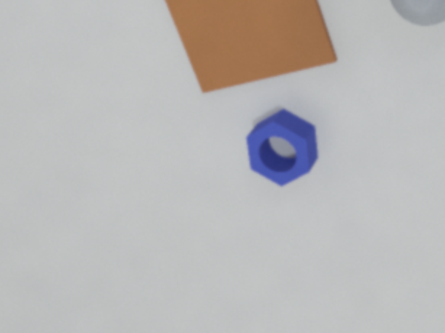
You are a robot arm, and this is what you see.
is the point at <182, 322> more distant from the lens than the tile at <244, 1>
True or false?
true

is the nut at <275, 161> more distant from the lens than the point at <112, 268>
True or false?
false

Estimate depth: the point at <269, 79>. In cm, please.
52.1 centimeters.

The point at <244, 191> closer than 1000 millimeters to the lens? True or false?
true

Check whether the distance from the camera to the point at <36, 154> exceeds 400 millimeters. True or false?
true

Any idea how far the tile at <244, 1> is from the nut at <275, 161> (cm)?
Just about 10.2 centimeters.

